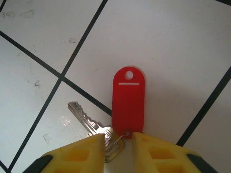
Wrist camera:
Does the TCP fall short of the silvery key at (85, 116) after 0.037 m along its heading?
no
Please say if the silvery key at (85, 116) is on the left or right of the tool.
Looks like left.
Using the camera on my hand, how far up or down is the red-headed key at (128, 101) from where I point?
Offset is 0.020 m up.
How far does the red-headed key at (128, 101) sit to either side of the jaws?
0.007 m right to line up with the red-headed key at (128, 101).
